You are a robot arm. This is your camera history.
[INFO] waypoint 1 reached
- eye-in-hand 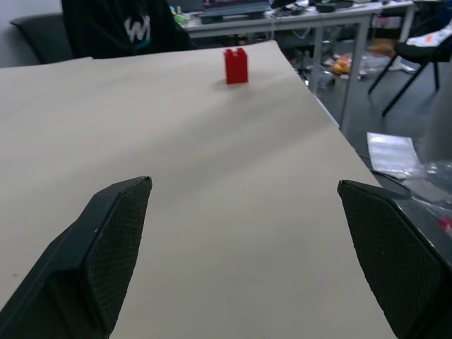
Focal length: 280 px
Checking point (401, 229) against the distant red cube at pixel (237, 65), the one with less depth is point (401, 229).
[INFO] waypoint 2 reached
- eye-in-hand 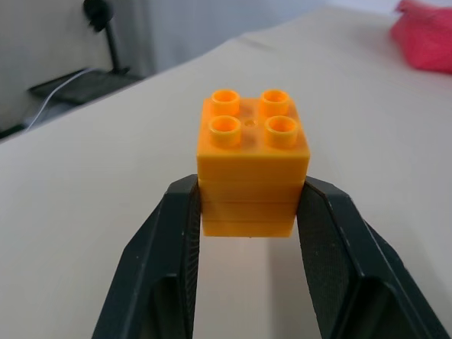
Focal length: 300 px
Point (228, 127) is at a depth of 89 millimeters.
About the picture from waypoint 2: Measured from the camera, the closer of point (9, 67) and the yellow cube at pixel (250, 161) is the yellow cube at pixel (250, 161).
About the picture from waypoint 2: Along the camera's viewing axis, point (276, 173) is 86 millimeters out.
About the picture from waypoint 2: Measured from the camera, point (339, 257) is 64 millimeters away.
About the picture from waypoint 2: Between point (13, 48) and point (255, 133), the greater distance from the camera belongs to point (13, 48).
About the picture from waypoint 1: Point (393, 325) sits 69 millimeters from the camera.
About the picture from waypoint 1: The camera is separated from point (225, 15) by 1064 millimeters.
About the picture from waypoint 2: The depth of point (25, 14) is 772 millimeters.
